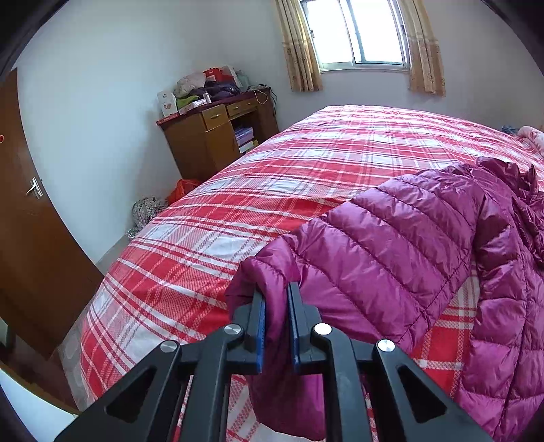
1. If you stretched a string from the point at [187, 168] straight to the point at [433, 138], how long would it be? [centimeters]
190.1
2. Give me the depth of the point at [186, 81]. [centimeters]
144.7
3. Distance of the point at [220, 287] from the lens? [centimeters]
21.0
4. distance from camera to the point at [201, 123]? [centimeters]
139.0
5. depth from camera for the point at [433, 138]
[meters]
0.473
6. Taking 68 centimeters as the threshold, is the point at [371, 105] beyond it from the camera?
yep
